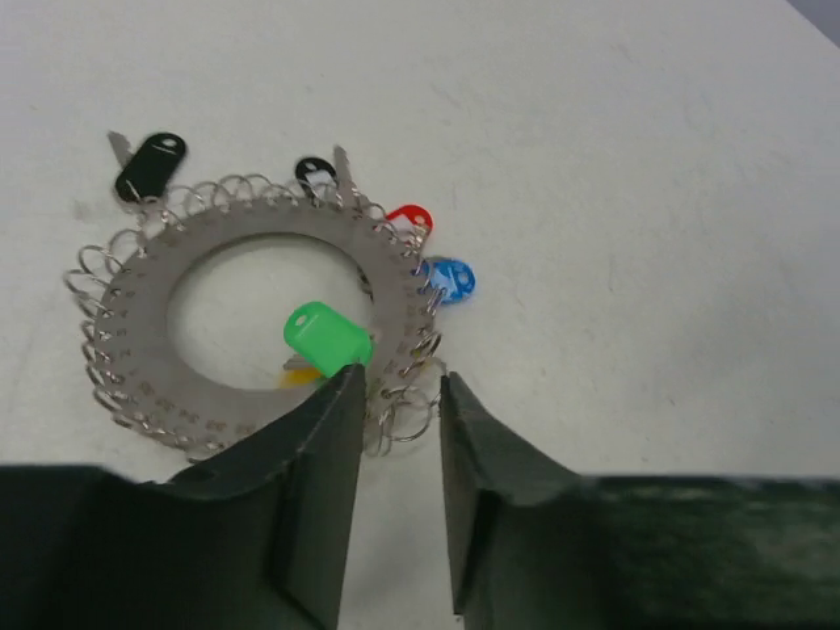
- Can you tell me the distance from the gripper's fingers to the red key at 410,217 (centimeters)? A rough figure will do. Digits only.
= 15
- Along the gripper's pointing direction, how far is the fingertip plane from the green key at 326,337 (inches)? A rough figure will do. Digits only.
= 2
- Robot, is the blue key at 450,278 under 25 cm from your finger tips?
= Yes.
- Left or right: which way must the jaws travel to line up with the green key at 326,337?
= left
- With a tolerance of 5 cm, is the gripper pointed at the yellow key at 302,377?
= No.
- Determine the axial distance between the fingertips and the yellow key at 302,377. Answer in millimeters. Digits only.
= 42
